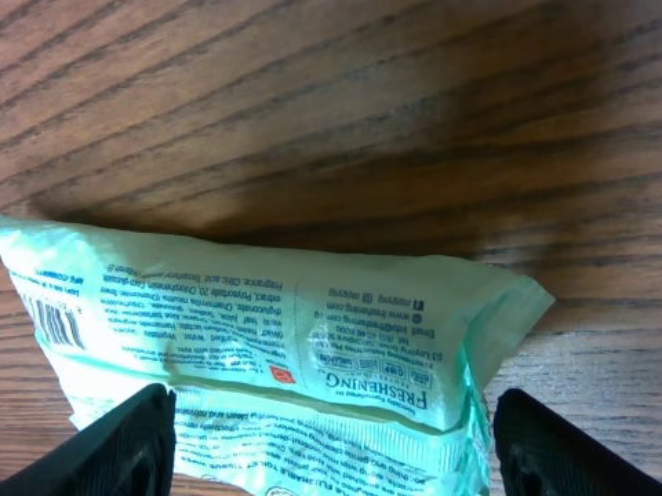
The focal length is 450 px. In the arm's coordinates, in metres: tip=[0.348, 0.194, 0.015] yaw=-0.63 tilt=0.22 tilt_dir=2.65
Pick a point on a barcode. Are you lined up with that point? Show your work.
Barcode: pixel (54, 318)
Where the gripper would land: (364, 345)
Offset right in the image: about -0.075 m
Offset up in the image: about 0.008 m
Image right, in the arm's axes = (cos(yaw), sin(yaw)) = (cos(-0.63), sin(-0.63)) = (0.808, -0.589)
Image up, in the arm's axes = (-sin(yaw), cos(yaw)) = (0.589, 0.808)
Move = offset right * image right + offset up * image up = -0.075 * (0.808, -0.589) + 0.008 * (0.589, 0.808) = (-0.056, 0.051) m
Goal = tip + move = (0.348, 0.194) + (-0.056, 0.051) = (0.292, 0.245) m
Distance to move = sqrt((-0.056)^2 + 0.051^2) = 0.076 m
Lined up (within 0.02 m)? 0.076 >= 0.02, so no
